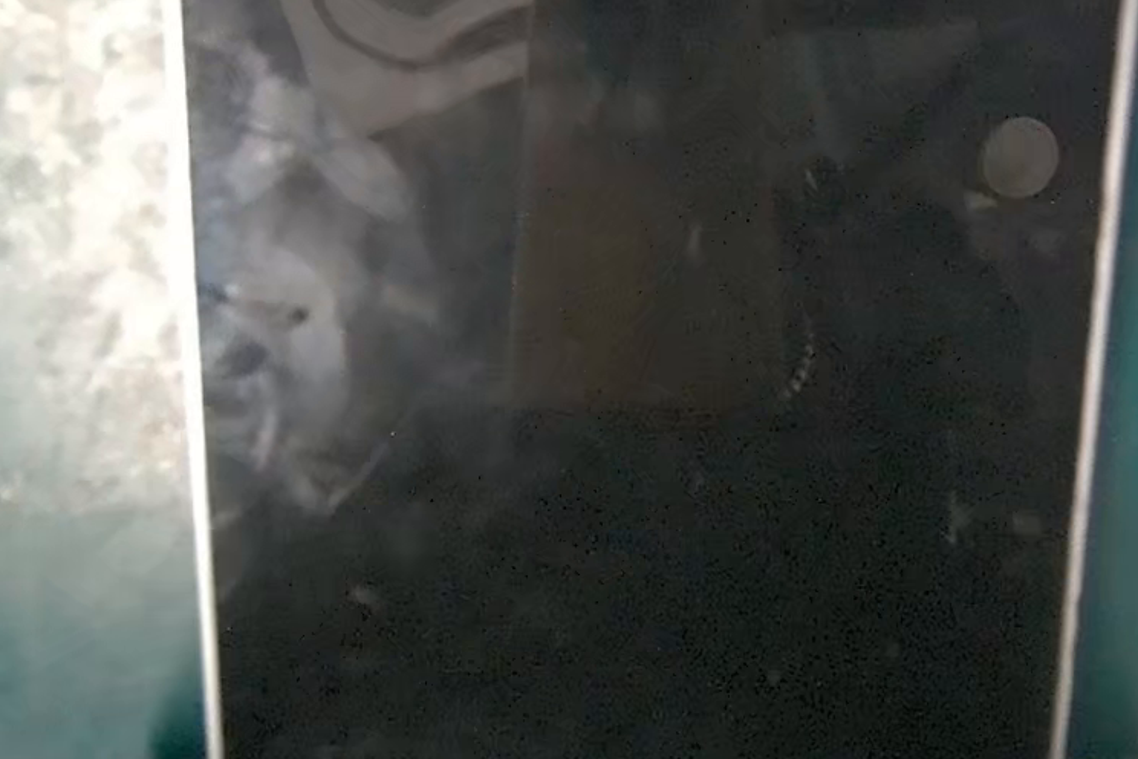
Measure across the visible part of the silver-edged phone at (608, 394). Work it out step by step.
True size ≈ 7.9 cm
Edges: (191, 394), (1098, 394)
Size in pixels = 1098 - 191 = 907 px
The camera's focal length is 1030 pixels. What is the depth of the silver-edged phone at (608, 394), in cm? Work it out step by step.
Depth = focal length * true size / size in pixels = 1030 * 7.9 / 907 = 9.0 cm
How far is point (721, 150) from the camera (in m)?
0.086
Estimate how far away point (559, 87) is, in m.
0.085
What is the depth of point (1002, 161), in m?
0.086
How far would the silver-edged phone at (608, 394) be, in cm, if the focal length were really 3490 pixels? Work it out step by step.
Depth = focal length * true size / size in pixels = 3490 * 7.9 / 907 = 30.4 cm
